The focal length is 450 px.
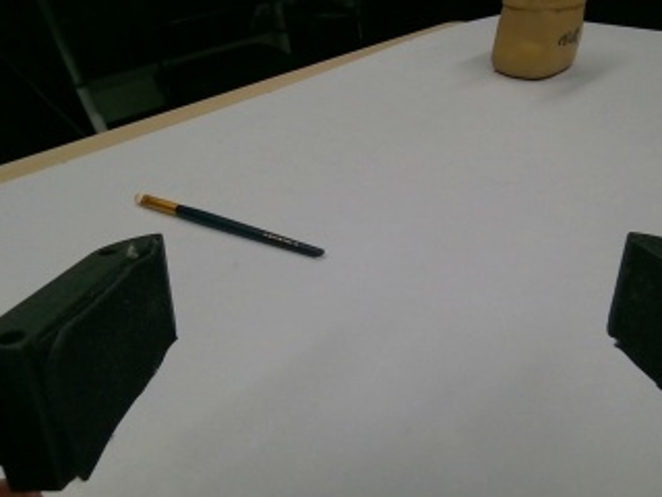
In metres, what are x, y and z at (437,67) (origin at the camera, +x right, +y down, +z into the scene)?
(0.114, -0.193, 0.470)

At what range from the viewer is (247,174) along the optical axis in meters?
0.332

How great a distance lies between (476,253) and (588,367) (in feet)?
0.265

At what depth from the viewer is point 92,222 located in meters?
0.306

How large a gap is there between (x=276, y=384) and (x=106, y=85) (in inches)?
64.52

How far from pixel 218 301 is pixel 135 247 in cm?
15.0

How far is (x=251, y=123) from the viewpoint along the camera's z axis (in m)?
0.408

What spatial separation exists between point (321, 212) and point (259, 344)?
0.347 feet

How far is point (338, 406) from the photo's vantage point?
175mm

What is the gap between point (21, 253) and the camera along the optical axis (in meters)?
0.286

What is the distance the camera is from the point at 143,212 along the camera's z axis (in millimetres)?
309

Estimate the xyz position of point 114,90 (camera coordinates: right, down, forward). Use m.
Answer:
(-0.725, -0.533, 1.555)

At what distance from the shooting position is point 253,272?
246 millimetres

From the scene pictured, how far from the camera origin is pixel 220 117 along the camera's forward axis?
429mm

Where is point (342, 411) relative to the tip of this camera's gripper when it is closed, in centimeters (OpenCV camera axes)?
(-1.2, 5.5, 6.0)

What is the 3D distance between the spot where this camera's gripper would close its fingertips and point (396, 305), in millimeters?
103

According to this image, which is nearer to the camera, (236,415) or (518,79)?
(236,415)

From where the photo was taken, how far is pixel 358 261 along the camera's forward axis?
241mm

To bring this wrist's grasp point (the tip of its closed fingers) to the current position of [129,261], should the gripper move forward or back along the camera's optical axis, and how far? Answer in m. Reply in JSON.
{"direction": "back", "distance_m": 0.031}

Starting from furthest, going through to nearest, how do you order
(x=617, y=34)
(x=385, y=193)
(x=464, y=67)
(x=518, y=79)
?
(x=617, y=34) > (x=464, y=67) > (x=518, y=79) > (x=385, y=193)

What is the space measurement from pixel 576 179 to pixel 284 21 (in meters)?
1.741

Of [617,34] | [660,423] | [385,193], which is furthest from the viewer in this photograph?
[617,34]

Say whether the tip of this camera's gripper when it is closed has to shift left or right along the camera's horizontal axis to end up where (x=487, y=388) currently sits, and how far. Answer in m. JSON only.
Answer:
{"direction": "right", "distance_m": 0.044}

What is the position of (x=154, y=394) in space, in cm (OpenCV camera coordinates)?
(-7.3, 6.1, 19.1)

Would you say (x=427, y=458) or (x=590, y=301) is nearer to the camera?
(x=427, y=458)

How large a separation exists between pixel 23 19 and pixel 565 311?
5.924 feet

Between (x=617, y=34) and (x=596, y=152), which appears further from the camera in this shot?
(x=617, y=34)
